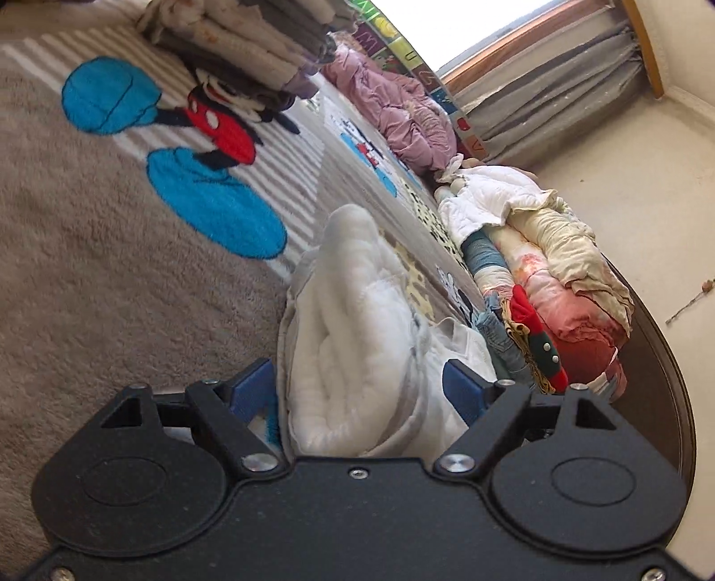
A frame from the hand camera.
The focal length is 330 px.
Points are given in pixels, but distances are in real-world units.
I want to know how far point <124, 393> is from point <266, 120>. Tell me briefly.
The Euclidean distance from point <124, 393> to point <266, 120> measures 34.3 centimetres.
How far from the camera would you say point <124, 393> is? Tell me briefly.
The depth of point <124, 393> is 7.8 centimetres.
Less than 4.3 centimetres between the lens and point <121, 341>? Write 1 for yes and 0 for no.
0
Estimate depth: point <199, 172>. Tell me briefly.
The depth of point <199, 172> is 19.2 centimetres.
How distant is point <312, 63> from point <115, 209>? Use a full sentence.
The segment joining point <115, 209> and point <312, 63> has a length of 34.4 centimetres.
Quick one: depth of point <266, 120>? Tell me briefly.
The camera is separated from point <266, 120> by 33.7 centimetres.
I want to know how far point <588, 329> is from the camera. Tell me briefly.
Point <588, 329> is at a depth of 75.3 centimetres.
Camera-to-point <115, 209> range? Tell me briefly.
The z-distance from the camera to point <115, 209> is 12.2 centimetres.
